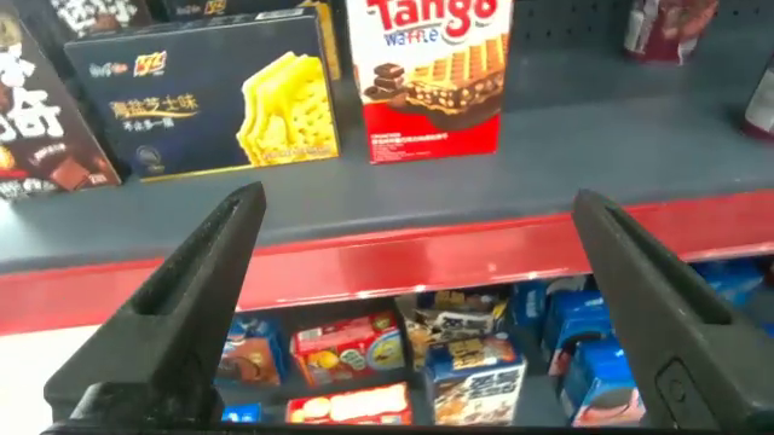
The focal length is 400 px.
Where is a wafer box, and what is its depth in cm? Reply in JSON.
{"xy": [432, 74], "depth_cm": 25.3}
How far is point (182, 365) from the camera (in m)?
0.075
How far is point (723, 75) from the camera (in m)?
0.368
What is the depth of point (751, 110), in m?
0.278
